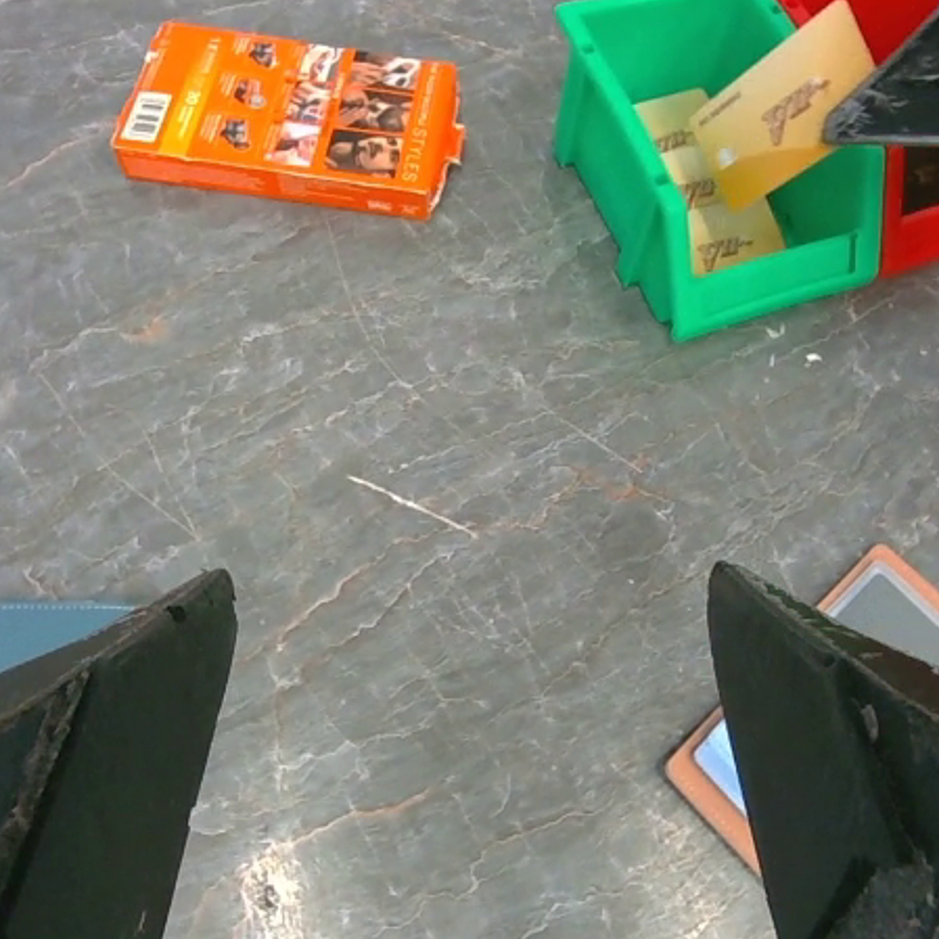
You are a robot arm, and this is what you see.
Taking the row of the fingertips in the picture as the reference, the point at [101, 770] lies below it.
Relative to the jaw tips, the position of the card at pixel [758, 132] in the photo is higher.
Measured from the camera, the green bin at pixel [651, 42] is 0.453 metres away.
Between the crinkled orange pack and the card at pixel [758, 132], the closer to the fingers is the card.
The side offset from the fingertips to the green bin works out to 0.098 metres to the right.
